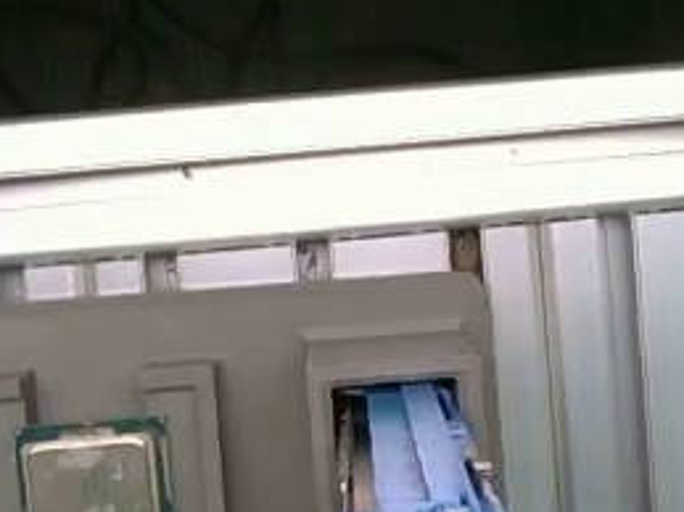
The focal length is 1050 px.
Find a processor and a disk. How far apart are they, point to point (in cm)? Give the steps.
Processor: pixel (91, 497), depth ≈ 25.4 cm
Disk: pixel (415, 465), depth ≈ 17.8 cm
Difference across the image ≈ 8.1 cm
Depth difference = 25.4 - 17.8 = 7.6 cm
Straight-line distance = sqrt(difference across the image^2 + depth difference^2) = sqrt(8.1^2 + 7.6^2) = 11.1 cm
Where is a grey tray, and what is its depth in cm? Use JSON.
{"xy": [228, 344], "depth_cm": 26.6}
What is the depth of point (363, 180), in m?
0.274
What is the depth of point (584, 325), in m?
0.277
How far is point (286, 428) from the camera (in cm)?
26.6
